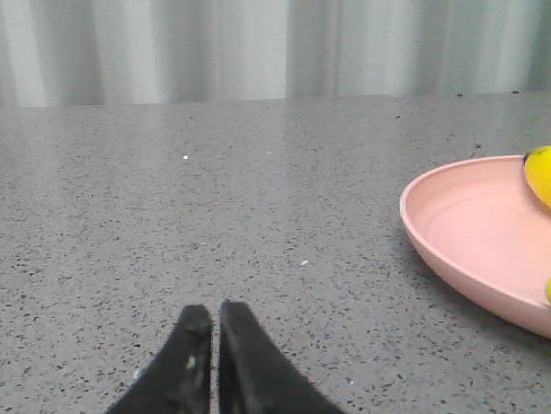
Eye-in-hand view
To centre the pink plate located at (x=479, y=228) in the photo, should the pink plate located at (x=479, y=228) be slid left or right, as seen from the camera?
left
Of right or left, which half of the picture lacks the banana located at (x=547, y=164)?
left
